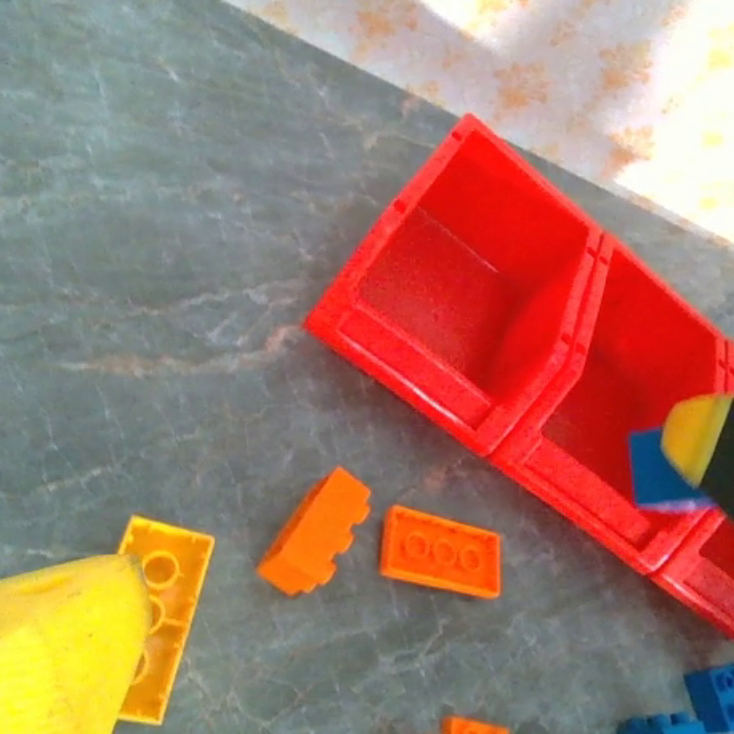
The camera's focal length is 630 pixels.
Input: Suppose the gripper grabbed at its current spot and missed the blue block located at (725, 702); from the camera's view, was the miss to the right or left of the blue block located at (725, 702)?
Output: left
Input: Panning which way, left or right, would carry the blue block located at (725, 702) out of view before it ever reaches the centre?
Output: left
